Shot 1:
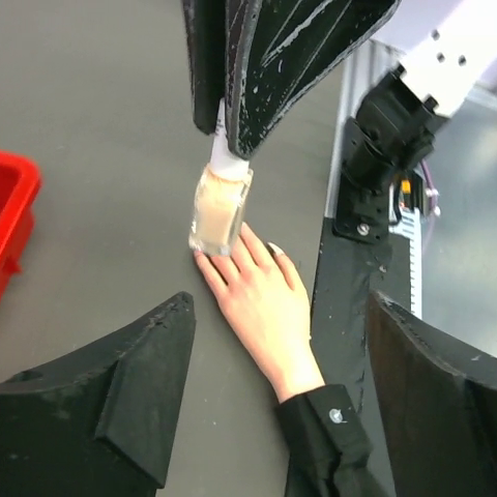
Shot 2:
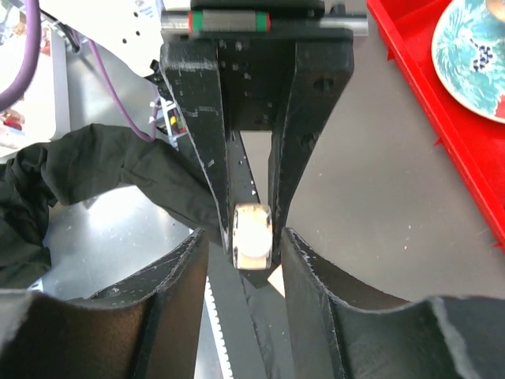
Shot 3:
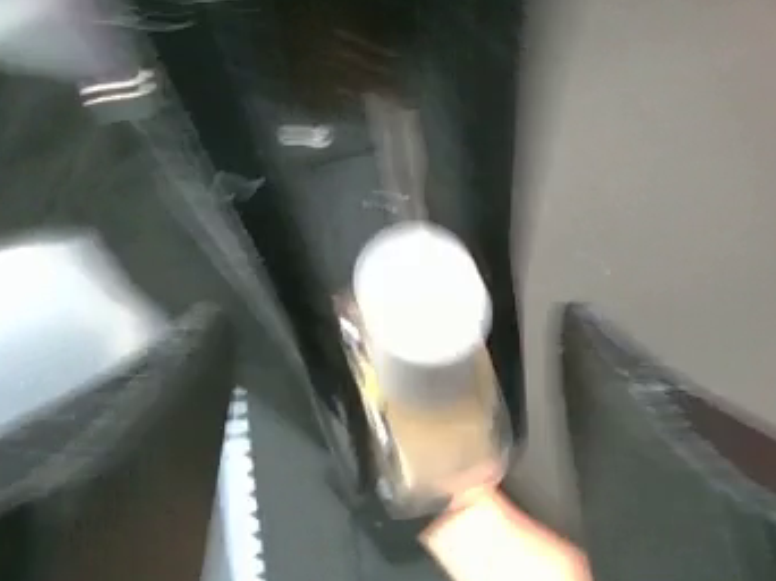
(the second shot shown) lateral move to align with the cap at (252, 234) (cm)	0.4 to the right
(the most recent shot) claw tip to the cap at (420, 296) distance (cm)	1.3
